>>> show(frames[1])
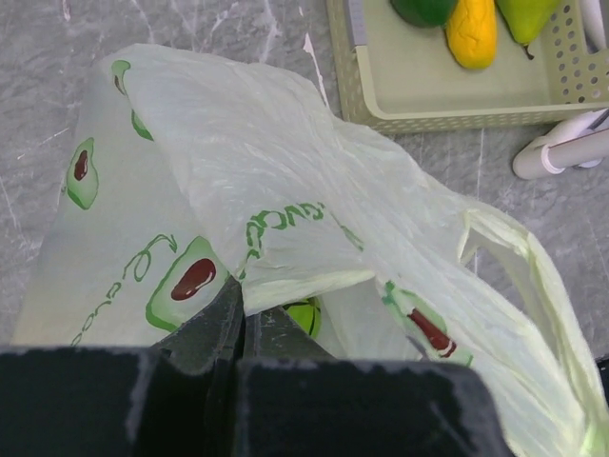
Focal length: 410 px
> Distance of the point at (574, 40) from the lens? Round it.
48 cm
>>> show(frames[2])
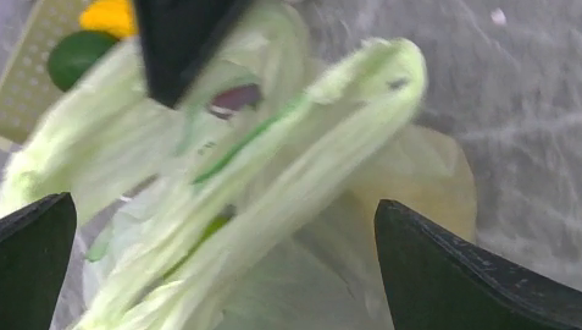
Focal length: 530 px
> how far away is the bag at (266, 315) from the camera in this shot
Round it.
27 cm
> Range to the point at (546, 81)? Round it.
35 cm
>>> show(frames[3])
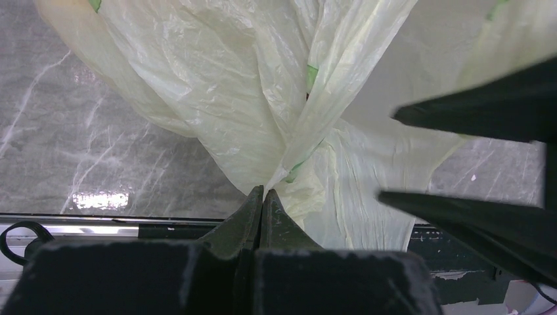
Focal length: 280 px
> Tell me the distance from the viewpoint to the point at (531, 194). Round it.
47 cm
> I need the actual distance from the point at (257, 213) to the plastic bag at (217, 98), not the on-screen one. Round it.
9 cm
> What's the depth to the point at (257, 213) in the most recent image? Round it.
10 cm
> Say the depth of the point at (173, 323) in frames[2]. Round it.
18 cm
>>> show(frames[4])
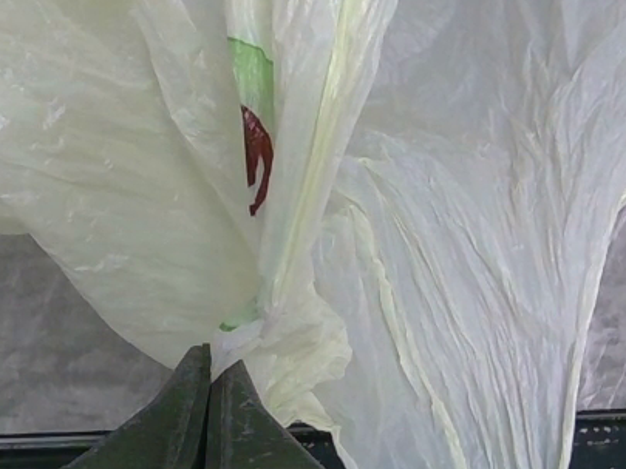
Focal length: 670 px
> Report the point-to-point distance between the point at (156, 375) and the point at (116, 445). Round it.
21 cm
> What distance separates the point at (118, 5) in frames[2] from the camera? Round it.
51 cm
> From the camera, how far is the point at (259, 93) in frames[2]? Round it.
20 cm
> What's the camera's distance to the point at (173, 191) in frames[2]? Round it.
19 cm
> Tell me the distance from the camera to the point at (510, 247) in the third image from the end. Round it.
34 cm
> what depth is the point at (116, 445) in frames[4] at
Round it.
9 cm
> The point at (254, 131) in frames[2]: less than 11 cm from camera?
No
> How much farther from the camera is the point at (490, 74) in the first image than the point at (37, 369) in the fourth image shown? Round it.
23 cm
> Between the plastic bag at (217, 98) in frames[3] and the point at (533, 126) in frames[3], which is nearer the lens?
The point at (533, 126) in frames[3]
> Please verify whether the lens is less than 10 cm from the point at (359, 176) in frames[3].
No
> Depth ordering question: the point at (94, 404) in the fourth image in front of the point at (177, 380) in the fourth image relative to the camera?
No
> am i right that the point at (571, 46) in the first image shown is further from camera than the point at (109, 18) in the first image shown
Yes
